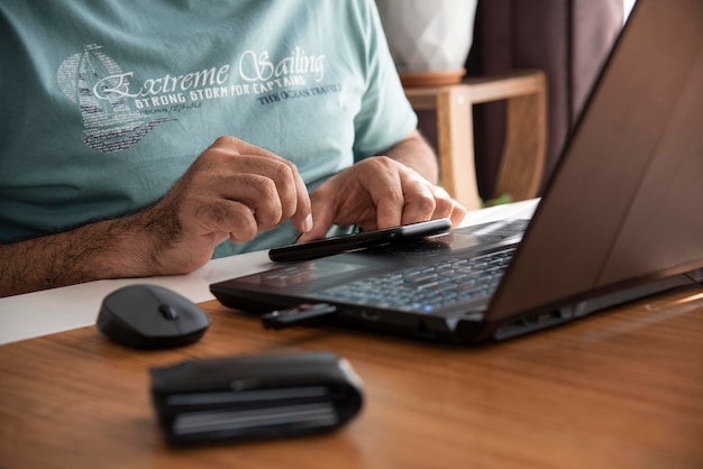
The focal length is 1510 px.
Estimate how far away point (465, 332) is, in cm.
90.1
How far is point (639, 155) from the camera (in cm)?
89.7
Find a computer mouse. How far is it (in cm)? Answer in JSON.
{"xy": [151, 318], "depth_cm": 95.3}
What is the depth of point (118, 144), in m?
1.425
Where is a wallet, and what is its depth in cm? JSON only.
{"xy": [255, 396], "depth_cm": 79.5}
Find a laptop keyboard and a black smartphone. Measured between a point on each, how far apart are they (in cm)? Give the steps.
Laptop keyboard: at (428, 283), depth ≈ 98.9 cm
Black smartphone: at (356, 240), depth ≈ 114.9 cm
Gap in the image plane ≈ 5.4 cm
Depth gap = 114.9 - 98.9 = 16.0 cm
Distance = sqrt(gap in the image plane^2 + depth gap^2) = sqrt(5.4^2 + 16.0^2) = 16.9 cm
